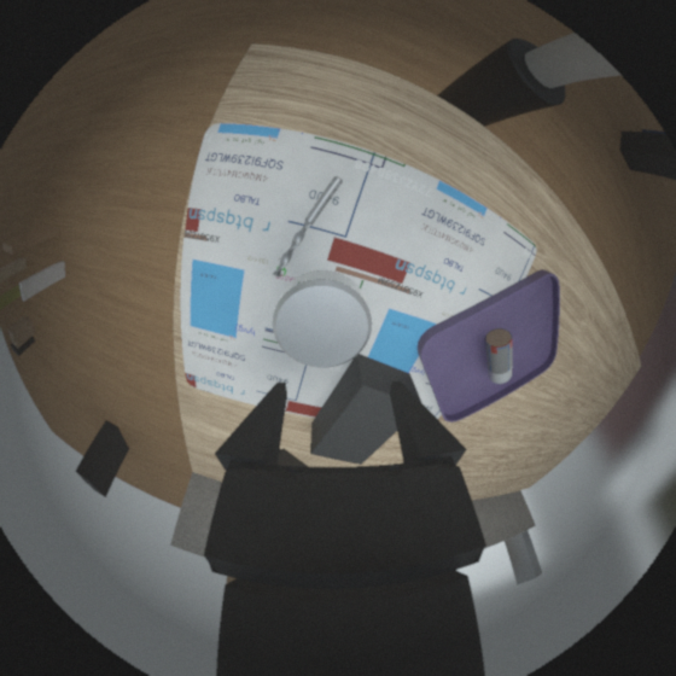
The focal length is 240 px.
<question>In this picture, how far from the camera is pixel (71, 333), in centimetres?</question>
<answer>Roughly 101.5 centimetres.</answer>
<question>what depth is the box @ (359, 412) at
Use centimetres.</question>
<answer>About 22.7 centimetres from the camera.</answer>
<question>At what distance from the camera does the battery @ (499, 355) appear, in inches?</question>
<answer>8.8 inches, roughly.</answer>
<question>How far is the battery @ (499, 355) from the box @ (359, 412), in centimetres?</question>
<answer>About 16.5 centimetres, straight-line.</answer>
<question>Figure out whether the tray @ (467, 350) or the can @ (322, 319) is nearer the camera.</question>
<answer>The can is nearer.</answer>
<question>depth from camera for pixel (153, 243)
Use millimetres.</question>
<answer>Its depth is about 818 millimetres.</answer>
